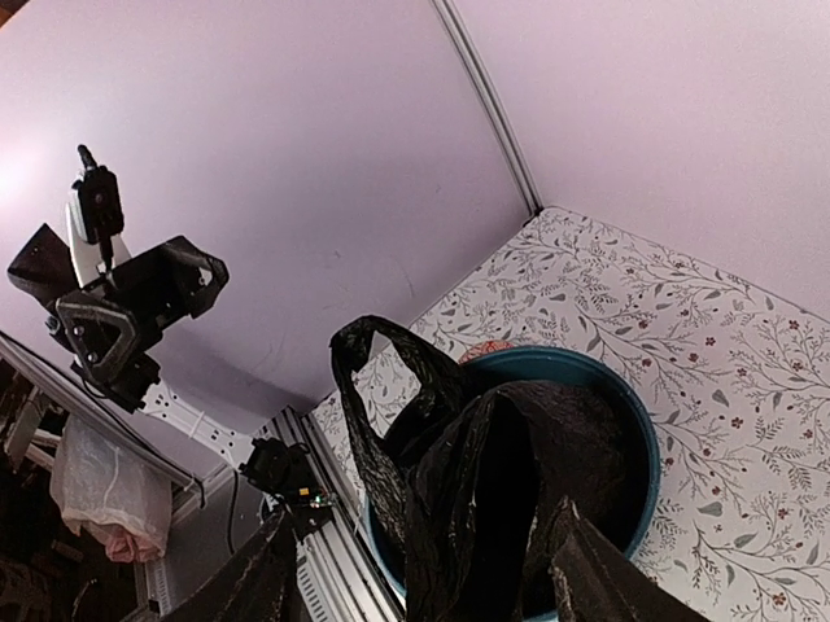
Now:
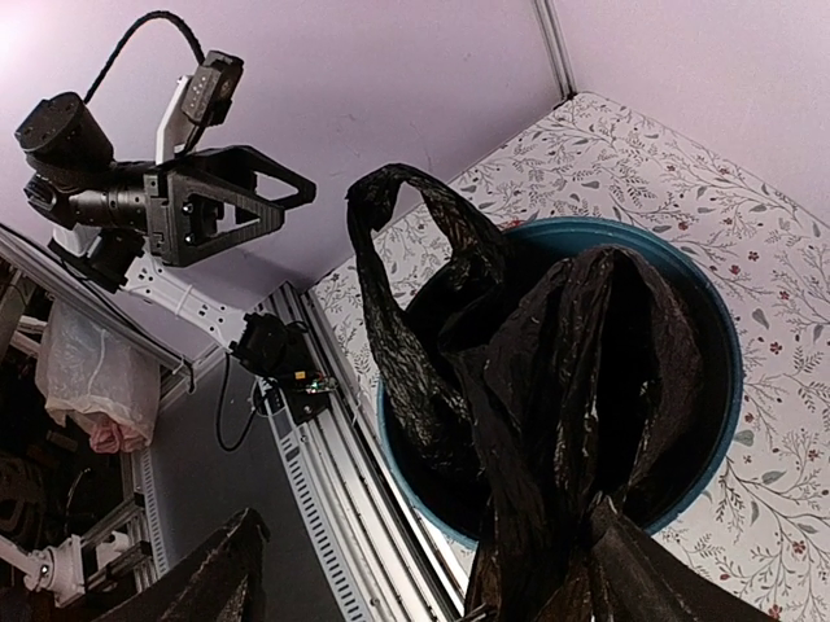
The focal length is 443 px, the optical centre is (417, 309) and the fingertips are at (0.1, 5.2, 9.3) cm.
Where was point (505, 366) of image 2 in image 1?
[425, 475]
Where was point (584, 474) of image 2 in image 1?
[467, 539]
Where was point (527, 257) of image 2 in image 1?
[484, 382]
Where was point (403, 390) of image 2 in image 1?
[383, 500]
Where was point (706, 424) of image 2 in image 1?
[633, 506]
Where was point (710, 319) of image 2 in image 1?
[634, 419]
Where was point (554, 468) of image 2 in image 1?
[448, 535]
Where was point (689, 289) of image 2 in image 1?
[614, 397]
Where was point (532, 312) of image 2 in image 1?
[447, 438]
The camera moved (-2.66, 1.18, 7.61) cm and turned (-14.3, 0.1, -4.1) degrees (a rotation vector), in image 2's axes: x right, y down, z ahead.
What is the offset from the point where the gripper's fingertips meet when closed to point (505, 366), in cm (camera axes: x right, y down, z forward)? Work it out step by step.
In image 1: (425, 475)
Lens distortion: small
With the camera's turn undone = (425, 475) rotated by (14.3, -0.1, 4.1) degrees = (416, 358)
Parallax in x = 416 - 505 = -89 px
Pixels from centre = 416 - 417 = -1 px
Depth = (focal length * move right - pixels from centre * move ahead) / parallax = (443 * (-2.66) - (-1) * 7.61) / (-89) = (-1178.38 - (-7.61)) / (-89) = -1170.77 / (-89) = 13.2 cm
Right of the camera = (x - centre x) * depth / focal length = (505 - 417) * 13.2 / 443 = 2.6 cm
Down from the camera = (y - centre y) * depth / focal length = (366 - 309) * 13.2 / 443 = 1.7 cm
From the fingertips = (right, down, depth) - fingertips = (2.6, 1.7, 13.2) - (0.1, 5.2, 9.3) = (2.5, -3.5, 3.9) cm
Between the fingers? no
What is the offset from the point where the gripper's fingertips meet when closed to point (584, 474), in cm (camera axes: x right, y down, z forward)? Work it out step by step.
In image 1: (467, 539)
Lens distortion: too large to triangulate
Depth: about 10.1 cm
Right of the camera: about 4.2 cm
Down from the camera: about 4.2 cm
From the fingertips = (right, down, depth) - fingertips = (4.2, 4.2, 10.1) - (0.1, 5.2, 9.3) = (4.1, -1.0, 0.8) cm
Between the fingers? maybe
